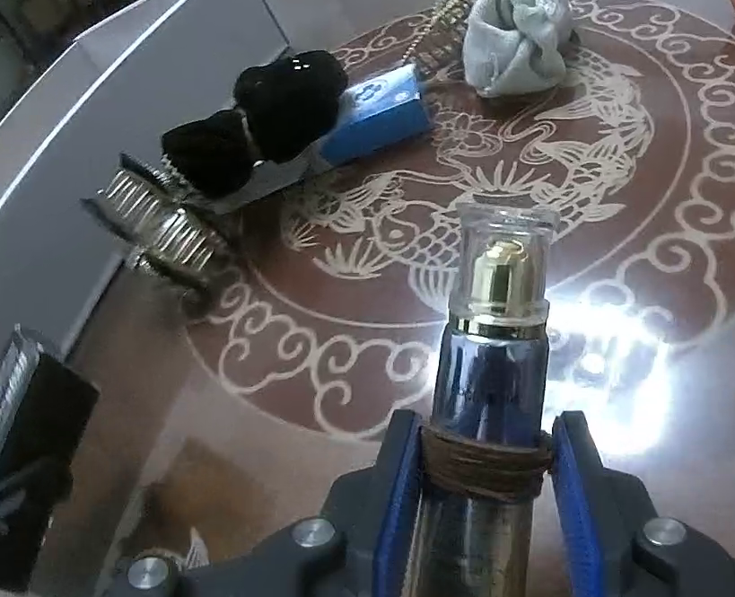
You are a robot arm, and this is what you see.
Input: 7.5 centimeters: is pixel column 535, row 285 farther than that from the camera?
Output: yes
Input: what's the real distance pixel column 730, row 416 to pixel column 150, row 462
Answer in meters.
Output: ~0.248 meters
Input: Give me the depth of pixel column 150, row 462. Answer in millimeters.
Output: Roughly 248 millimeters from the viewpoint.
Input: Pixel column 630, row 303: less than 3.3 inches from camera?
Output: no
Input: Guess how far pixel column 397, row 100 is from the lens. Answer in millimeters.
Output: Estimated at 277 millimeters.
